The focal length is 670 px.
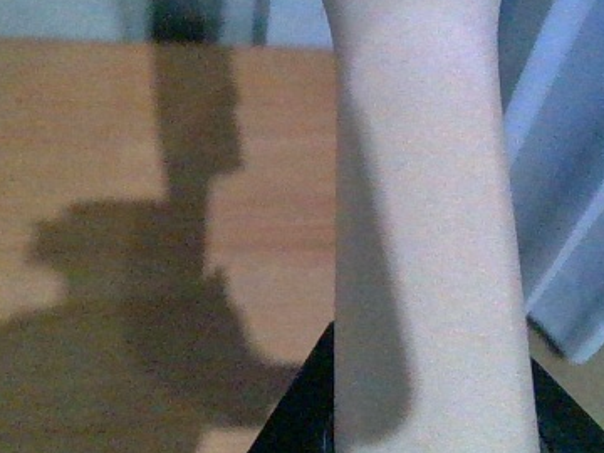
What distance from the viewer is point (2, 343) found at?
1.145 ft

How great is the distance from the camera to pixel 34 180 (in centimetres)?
41.3

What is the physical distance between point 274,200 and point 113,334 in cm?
12.7

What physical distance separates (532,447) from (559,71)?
473mm

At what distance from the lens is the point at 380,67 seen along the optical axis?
0.085 meters

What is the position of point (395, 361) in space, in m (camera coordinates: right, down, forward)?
(0.010, 0.015, 0.073)

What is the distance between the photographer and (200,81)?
19.05 inches

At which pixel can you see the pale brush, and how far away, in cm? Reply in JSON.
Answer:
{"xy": [416, 124], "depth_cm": 8.1}

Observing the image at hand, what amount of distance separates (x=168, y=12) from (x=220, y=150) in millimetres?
122

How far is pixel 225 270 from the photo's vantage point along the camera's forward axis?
0.388 metres

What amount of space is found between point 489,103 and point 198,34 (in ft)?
1.482

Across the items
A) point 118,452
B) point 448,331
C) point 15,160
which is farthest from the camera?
point 15,160

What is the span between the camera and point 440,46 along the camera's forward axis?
0.085 m

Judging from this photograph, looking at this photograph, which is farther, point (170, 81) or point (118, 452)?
point (170, 81)

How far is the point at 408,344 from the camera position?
0.073 m

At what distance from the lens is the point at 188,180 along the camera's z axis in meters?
0.426

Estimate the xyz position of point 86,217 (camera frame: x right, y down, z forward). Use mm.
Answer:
(-125, -6, 401)

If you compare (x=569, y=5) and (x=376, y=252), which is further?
(x=569, y=5)
